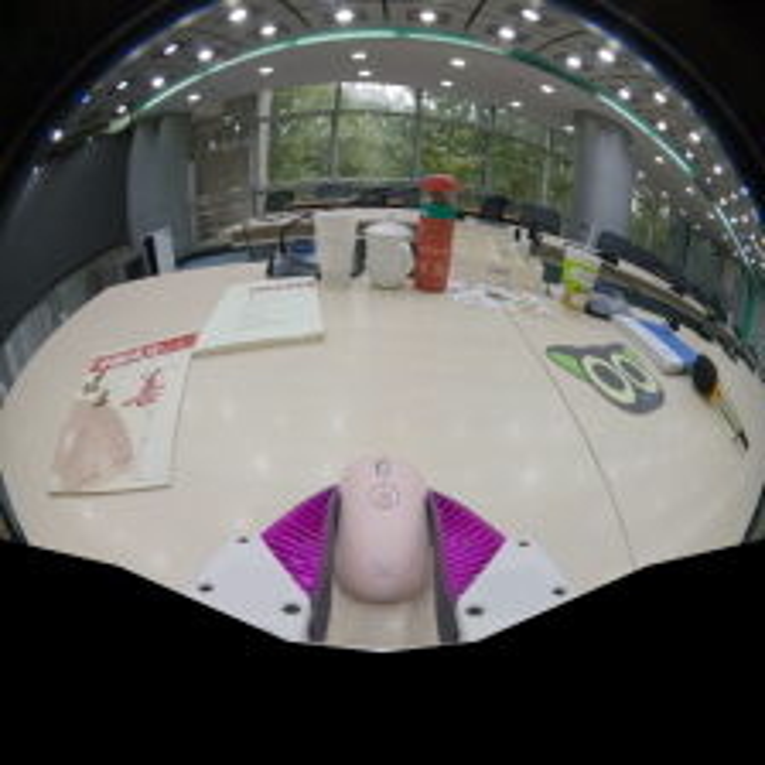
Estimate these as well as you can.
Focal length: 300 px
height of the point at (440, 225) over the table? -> 0.128 m.
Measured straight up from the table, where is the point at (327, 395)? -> 0.000 m.
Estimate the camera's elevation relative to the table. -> 0.189 m.
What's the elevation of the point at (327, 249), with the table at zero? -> 0.076 m.
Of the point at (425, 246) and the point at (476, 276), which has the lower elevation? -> The point at (476, 276).
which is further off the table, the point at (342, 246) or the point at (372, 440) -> The point at (342, 246).
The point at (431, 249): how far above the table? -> 0.083 m.
